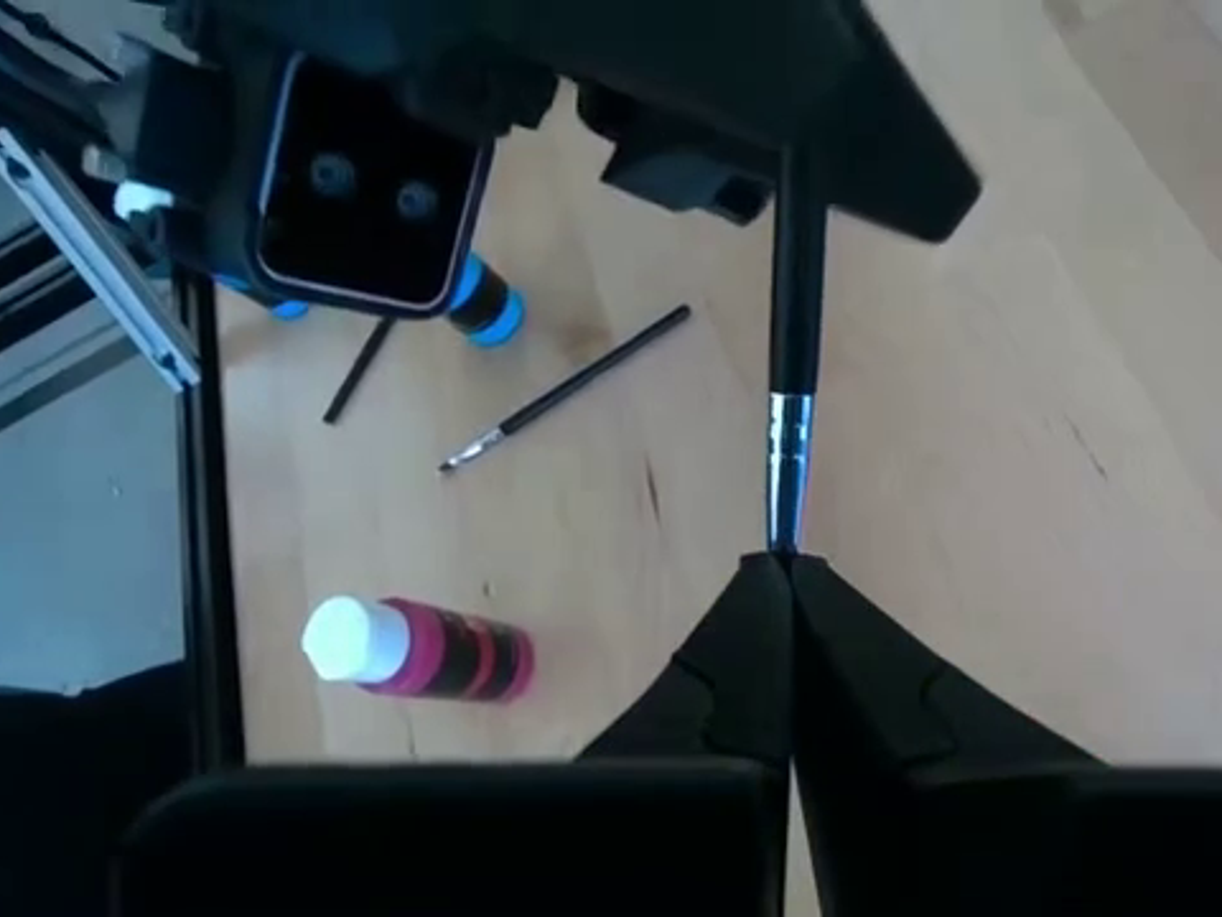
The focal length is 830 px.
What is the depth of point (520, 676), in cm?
34.3
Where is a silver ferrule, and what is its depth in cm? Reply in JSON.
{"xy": [793, 406], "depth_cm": 10.4}
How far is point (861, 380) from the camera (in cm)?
34.2
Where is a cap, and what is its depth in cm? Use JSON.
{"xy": [355, 635], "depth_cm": 26.6}
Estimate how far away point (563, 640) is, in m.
0.351
